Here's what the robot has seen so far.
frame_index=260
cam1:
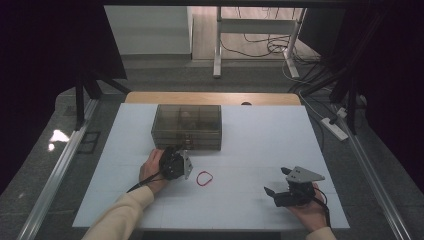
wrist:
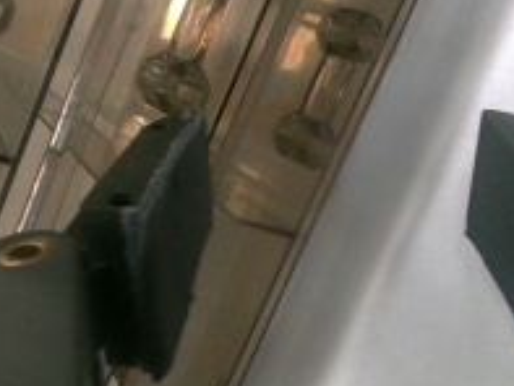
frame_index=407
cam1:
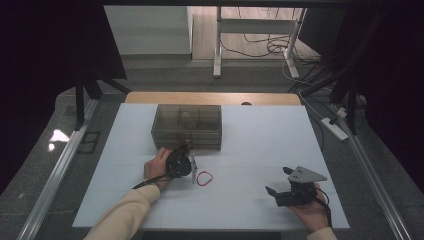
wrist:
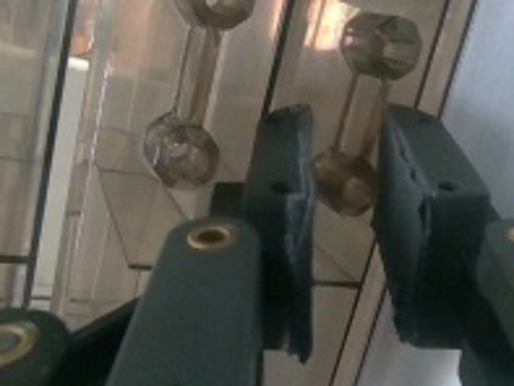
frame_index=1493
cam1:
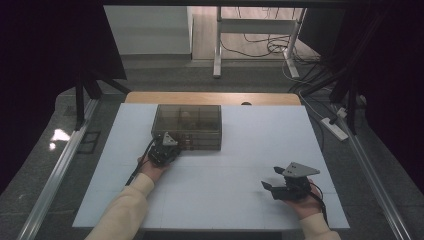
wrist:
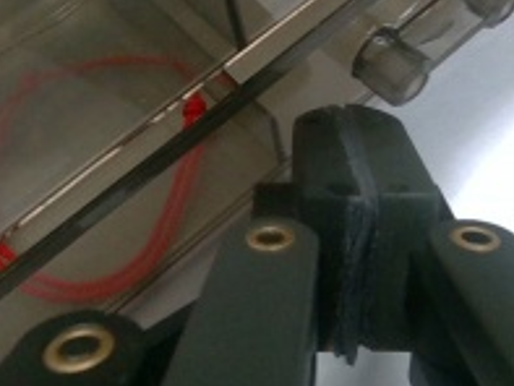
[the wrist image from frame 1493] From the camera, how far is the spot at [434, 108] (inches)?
The camera's distance to the spot at [434, 108] comes out to 4.6 in.
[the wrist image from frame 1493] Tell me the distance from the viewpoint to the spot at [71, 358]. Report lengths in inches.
The distance between the lens and the spot at [71, 358] is 2.5 in.
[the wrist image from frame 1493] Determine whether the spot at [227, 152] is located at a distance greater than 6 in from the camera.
no
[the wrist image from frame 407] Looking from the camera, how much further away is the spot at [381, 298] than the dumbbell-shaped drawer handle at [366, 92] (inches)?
The camera's distance to the spot at [381, 298] is greater than its distance to the dumbbell-shaped drawer handle at [366, 92] by 0.9 in.
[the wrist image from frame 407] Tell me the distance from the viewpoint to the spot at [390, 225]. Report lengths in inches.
Along the camera's viewing axis, the spot at [390, 225] is 3.5 in out.
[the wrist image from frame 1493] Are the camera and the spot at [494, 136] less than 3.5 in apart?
no
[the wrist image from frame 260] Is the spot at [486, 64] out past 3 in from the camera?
yes
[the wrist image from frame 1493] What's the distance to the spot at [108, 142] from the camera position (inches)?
The spot at [108, 142] is at a depth of 3.1 in.
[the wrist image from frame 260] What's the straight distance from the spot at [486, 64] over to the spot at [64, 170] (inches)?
Straight-line distance, the spot at [486, 64] to the spot at [64, 170]: 3.4 in.
